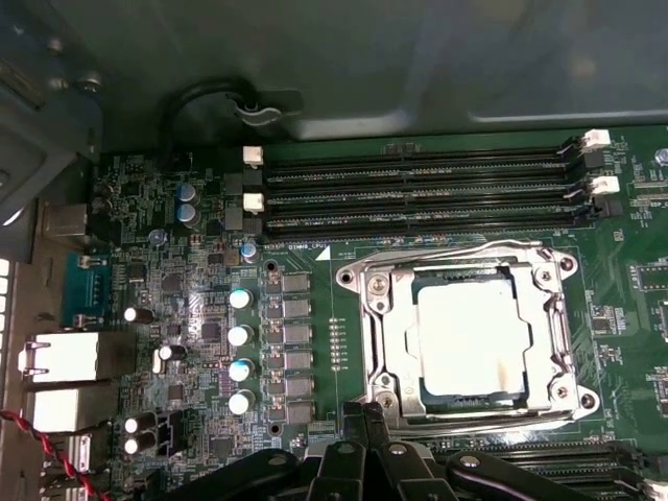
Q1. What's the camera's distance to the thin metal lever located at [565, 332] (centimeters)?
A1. It's 16.5 cm away.

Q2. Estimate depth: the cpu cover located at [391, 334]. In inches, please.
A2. Roughly 6.6 in from the viewpoint.

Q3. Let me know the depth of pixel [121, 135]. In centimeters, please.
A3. It's 17.6 cm away.

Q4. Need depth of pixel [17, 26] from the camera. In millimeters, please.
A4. Depth: 111 mm.

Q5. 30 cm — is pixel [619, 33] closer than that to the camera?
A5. Yep

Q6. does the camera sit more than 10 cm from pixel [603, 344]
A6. Yep

